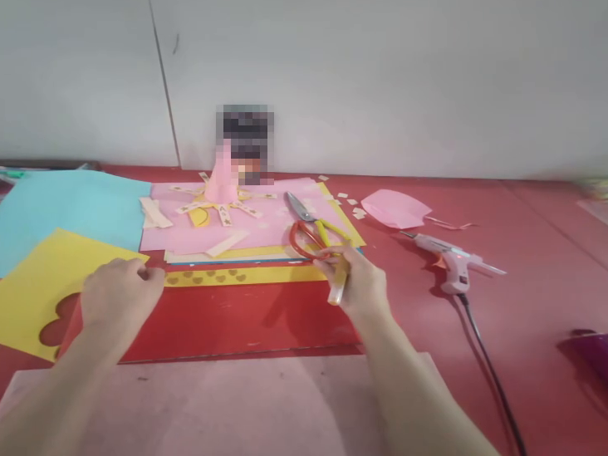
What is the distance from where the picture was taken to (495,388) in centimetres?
33.6

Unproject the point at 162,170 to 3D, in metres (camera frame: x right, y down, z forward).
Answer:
(-0.288, -0.160, 0.499)

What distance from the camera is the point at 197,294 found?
12.28 inches

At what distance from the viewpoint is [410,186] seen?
0.651 metres

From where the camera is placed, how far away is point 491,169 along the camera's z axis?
730 millimetres

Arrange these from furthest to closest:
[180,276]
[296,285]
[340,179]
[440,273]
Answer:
[340,179] → [440,273] → [296,285] → [180,276]

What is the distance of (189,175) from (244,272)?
1.038 feet

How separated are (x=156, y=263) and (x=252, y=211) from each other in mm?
202

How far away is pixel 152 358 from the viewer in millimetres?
249

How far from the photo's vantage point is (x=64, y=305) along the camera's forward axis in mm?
257

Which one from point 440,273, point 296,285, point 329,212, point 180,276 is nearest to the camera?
point 180,276

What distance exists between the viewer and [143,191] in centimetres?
43.3

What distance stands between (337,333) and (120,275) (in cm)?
27.0

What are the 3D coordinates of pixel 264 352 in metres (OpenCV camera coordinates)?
(-0.045, 0.189, 0.289)

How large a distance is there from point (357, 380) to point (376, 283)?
14.2 centimetres

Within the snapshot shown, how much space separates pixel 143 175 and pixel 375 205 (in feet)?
1.484

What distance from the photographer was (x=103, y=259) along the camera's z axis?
309 millimetres

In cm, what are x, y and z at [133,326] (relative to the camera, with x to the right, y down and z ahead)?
(-16.3, 12.7, 22.0)

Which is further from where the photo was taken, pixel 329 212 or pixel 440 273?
pixel 329 212

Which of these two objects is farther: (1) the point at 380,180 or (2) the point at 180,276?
(1) the point at 380,180

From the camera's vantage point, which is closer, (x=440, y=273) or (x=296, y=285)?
(x=296, y=285)

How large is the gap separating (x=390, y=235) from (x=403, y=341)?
25.5 centimetres

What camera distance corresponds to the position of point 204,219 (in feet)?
1.358
